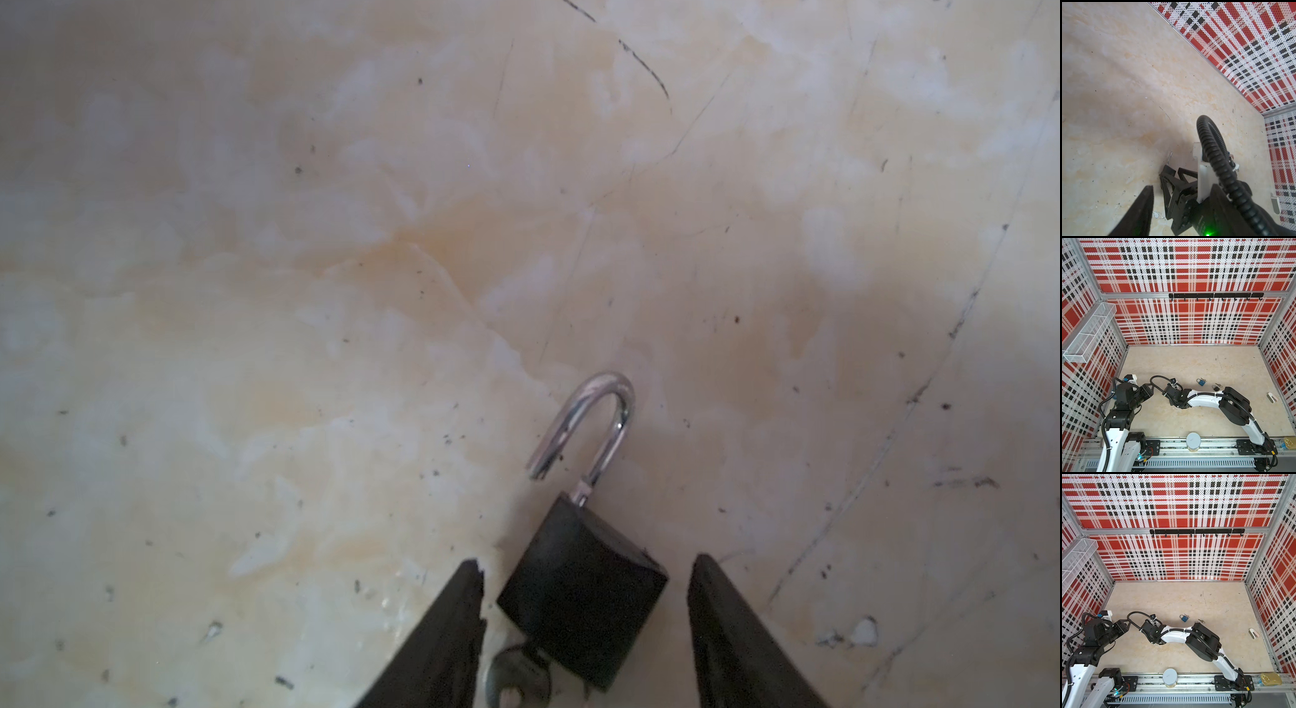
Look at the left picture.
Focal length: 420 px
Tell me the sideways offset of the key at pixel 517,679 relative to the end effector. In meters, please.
For the fingers to line up with the key at pixel 517,679, the hand should shift 0.015 m to the left.
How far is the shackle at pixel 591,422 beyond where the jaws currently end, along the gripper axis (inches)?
In the pointing direction, the distance still to close between the jaws and the shackle at pixel 591,422 is 1.3 in.
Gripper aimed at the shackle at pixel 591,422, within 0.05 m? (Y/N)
Y
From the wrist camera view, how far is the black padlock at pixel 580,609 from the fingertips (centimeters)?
Measured from the fingertips, the black padlock at pixel 580,609 is 0.6 cm away.
